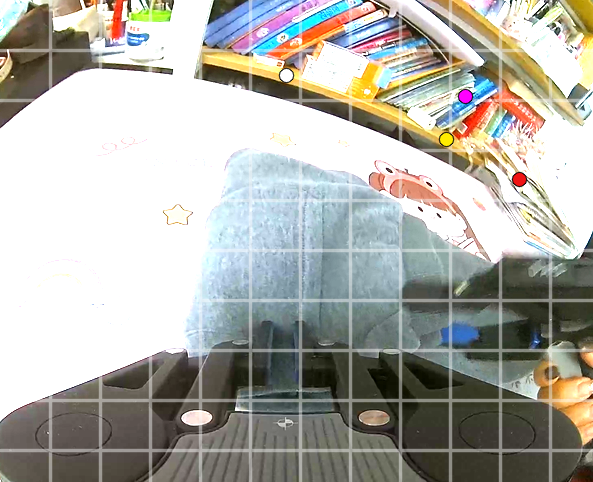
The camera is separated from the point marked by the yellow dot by 593 millimeters.
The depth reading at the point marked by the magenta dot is 564 millimeters.
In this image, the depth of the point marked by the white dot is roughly 480 millimeters.
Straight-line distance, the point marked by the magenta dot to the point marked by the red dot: 226 millimeters.
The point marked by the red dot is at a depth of 500 millimeters.
